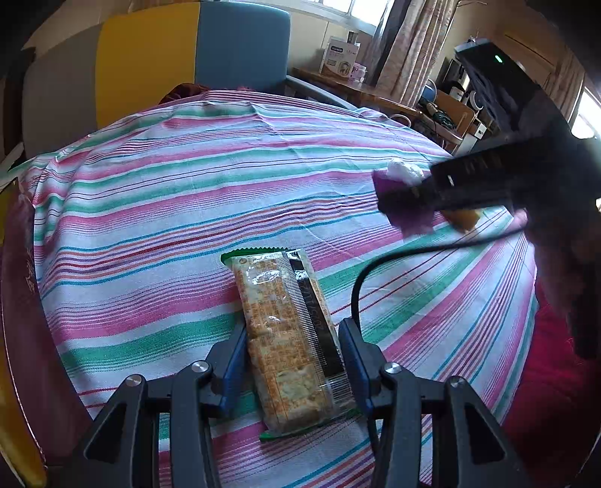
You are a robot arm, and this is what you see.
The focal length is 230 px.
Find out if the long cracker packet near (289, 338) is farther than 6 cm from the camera yes
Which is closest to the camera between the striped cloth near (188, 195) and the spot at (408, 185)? It looks like the spot at (408, 185) is nearer.
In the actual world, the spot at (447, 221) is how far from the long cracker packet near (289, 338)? About 10.7 in.
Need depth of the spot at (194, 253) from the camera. Maybe 5.8 in.
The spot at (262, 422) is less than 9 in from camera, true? yes
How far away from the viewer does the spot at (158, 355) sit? The depth is 3.9 in.
